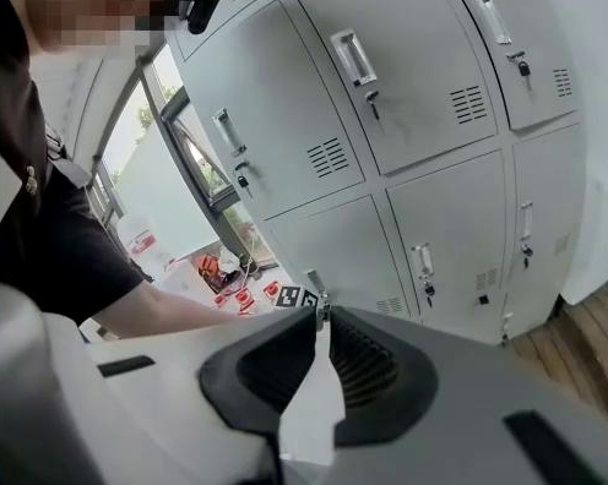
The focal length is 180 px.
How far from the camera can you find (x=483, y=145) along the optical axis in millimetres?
226

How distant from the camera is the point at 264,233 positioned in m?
0.48

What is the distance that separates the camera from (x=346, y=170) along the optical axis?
0.34 m

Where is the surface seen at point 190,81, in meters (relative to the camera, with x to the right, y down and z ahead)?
(-0.278, -0.363, 0.304)

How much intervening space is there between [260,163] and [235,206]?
1.22m

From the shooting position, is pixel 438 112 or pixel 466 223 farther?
pixel 466 223

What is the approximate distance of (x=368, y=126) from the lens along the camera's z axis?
0.28 metres

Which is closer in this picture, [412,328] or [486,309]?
[412,328]

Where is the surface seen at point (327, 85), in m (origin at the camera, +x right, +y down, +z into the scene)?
(0.037, -0.277, 0.256)

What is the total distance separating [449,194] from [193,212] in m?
1.74

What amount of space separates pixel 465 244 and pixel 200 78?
2.377ft

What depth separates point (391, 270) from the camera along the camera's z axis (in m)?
0.44

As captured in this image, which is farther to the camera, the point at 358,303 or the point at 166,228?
the point at 166,228

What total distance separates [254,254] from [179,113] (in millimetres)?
1305

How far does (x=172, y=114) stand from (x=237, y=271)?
4.409ft

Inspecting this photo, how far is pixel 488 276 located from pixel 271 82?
0.70 m

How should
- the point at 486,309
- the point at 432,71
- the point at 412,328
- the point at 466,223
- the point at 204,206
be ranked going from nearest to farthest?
the point at 412,328 < the point at 432,71 < the point at 466,223 < the point at 486,309 < the point at 204,206

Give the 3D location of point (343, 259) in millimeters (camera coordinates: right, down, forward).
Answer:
(99, 42, 455)

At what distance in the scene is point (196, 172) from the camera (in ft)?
4.22

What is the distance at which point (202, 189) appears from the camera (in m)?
1.32

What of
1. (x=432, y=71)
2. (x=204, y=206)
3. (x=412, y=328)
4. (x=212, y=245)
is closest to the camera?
(x=412, y=328)

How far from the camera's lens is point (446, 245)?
0.36 meters

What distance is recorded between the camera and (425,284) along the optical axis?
423 millimetres
